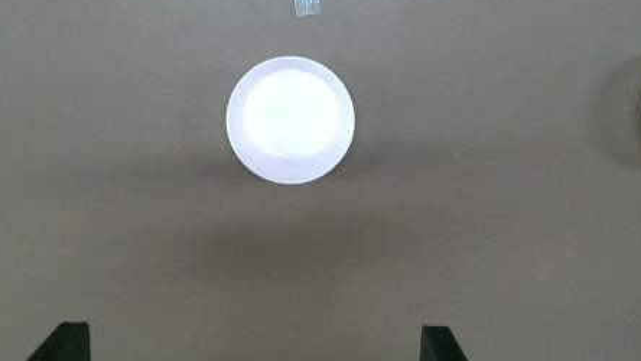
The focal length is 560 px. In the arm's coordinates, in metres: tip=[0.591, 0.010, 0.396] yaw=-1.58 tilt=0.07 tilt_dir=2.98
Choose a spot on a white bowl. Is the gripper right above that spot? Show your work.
White bowl: pixel (290, 119)
Where the gripper would land: (287, 123)
Error right in the picture ≈ 0.003 m
Error up in the picture ≈ 0.005 m
Picture right, in the arm's axes = (cos(yaw), sin(yaw)) = (cos(-1.58), sin(-1.58)) = (-0.009, -1.000)
Picture up, in the arm's axes = (-sin(yaw), cos(yaw)) = (1.000, -0.009)
Move = error right × picture right + error up × picture up = 0.003 × (-0.009, -1.000) + 0.005 × (1.000, -0.009) = (0.005, -0.003) m
Target = tip + move = (0.591, 0.010) + (0.005, -0.003) = (0.596, 0.007) m
Distance to move = √(0.005² + (-0.003)²) = 0.006 m
Lined up (within 0.02 m)? 0.006 < 0.02, so yes
